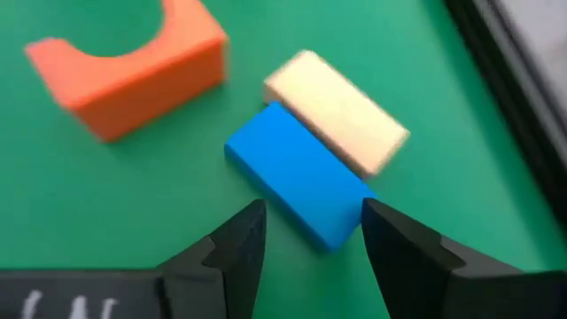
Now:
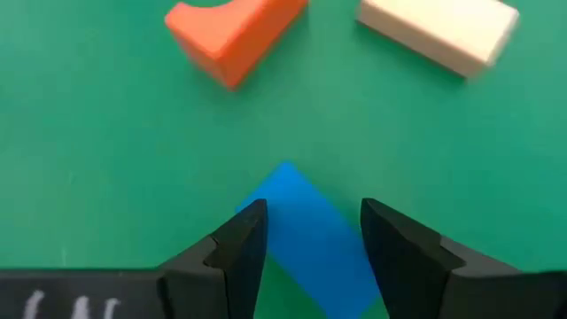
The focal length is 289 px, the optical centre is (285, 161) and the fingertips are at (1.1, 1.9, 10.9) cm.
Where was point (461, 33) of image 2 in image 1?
[354, 139]
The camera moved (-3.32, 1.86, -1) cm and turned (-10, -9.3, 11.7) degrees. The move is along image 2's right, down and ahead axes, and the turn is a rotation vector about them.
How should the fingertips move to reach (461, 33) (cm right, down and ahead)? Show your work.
Match in image 1: (354, 139)
Lens distortion: small
With the camera's turn undone = (354, 139) rotated by (10, 9.3, -11.7) degrees = (397, 65)
Disparity in x = 397 − 461 = -64 px
Pixels from centre = 397 − 285 = 112 px
Depth = (focal length × move right − pixels from centre × move ahead) / disparity = (289 × (-3.32) − 112 × (-1)) / (-64) = (-959.48 − (-112)) / (-64) = -847.48 / (-64) = 13.2 cm
Right of the camera = (x − centre x) × depth / focal length = (461 − 285) × 13.2 / 289 = 8.0 cm
Down from the camera = (y − centre y) × depth / focal length = (33 − 161) × 13.2 / 289 = -5.8 cm
Offset = (right, down, depth) − fingertips = (8.0, -5.8, 13.2) − (1.1, 1.9, 10.9) = (6.9, -7.7, 2.3) cm
Would the fingertips close on that exact spot? no
